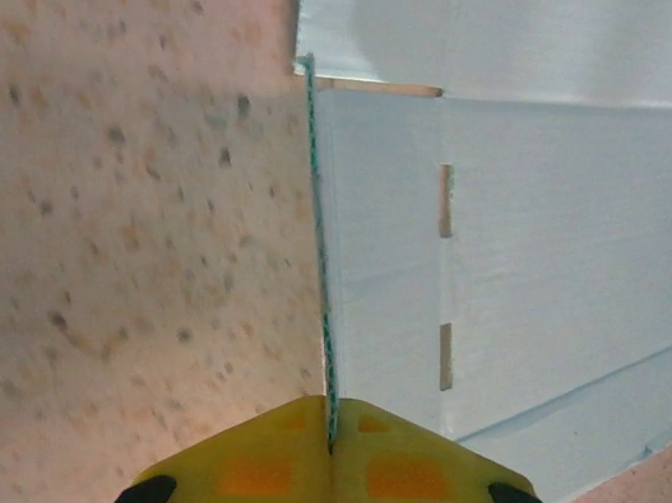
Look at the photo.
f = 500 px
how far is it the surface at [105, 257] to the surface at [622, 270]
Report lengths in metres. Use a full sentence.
The vector from the surface at [105, 257] to the surface at [622, 270] has a length of 0.19 m.

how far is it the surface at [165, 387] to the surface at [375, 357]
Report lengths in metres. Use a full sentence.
The vector from the surface at [165, 387] to the surface at [375, 357] has a length of 0.06 m.

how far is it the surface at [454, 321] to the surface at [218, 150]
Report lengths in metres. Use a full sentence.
The vector from the surface at [454, 321] to the surface at [218, 150] has a length of 0.09 m.

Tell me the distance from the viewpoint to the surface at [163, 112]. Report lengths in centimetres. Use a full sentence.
Measured from the camera, the surface at [163, 112] is 10 cm away.

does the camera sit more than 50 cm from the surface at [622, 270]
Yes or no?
No.

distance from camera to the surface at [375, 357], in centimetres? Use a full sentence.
The distance from the camera to the surface at [375, 357] is 14 cm.

